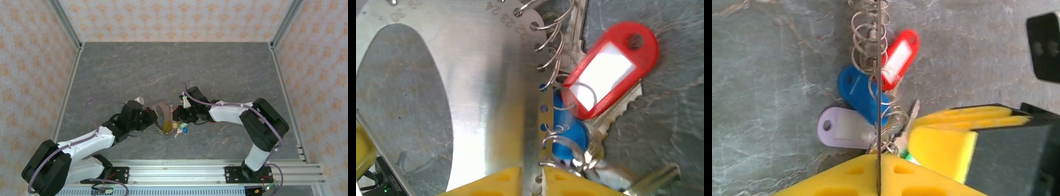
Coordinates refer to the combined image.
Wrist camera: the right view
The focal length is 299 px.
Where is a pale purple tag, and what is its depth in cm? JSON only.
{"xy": [842, 128], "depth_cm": 17.8}
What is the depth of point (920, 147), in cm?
16.3
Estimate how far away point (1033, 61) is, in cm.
19.3
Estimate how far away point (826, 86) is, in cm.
16.8
